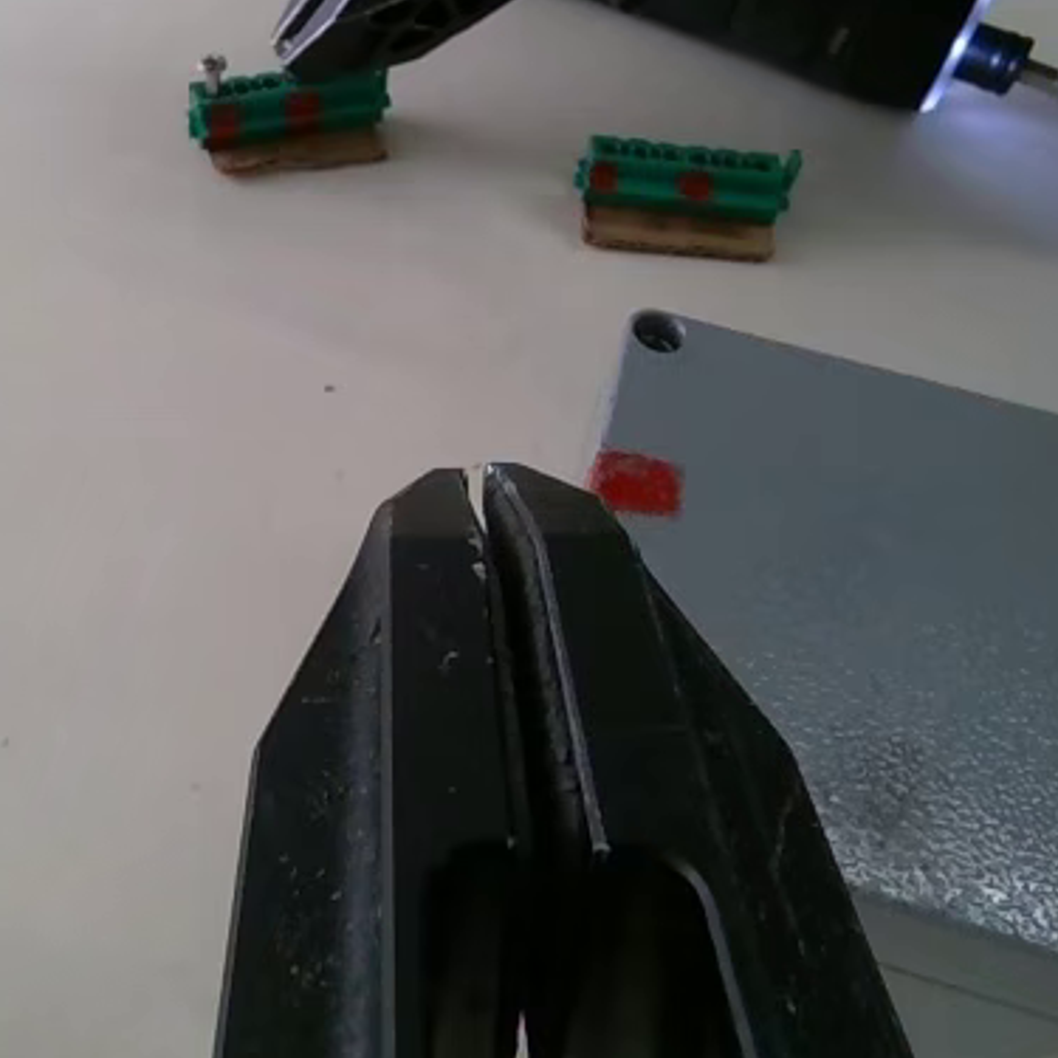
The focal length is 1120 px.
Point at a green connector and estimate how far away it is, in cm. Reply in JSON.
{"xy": [624, 173], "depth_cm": 25.2}
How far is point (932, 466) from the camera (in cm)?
15.0
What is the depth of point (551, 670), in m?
0.067
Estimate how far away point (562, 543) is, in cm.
7.7
